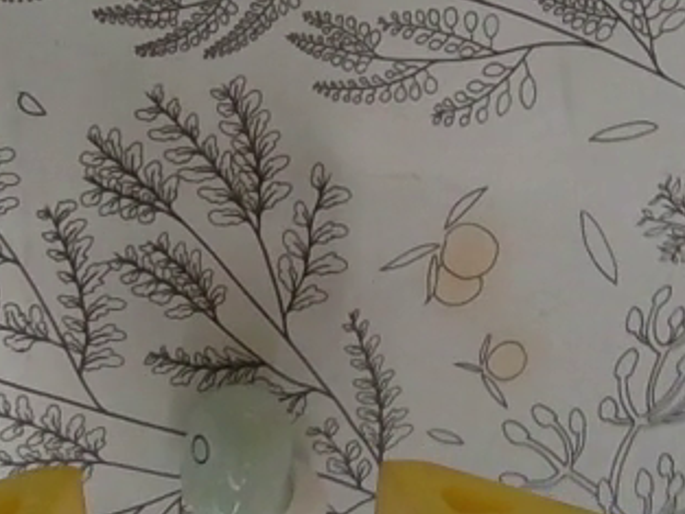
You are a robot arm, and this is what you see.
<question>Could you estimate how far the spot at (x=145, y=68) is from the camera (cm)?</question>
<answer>Around 11.3 cm</answer>
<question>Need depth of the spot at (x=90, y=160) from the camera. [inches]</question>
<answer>Around 4.5 in</answer>
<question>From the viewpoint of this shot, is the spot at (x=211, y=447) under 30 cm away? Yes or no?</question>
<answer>Yes</answer>
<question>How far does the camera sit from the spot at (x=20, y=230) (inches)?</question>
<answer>Around 4.5 in</answer>
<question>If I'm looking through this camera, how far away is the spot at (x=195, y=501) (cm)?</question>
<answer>Around 13.5 cm</answer>
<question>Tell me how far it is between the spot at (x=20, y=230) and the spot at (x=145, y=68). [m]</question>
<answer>Around 0.029 m</answer>
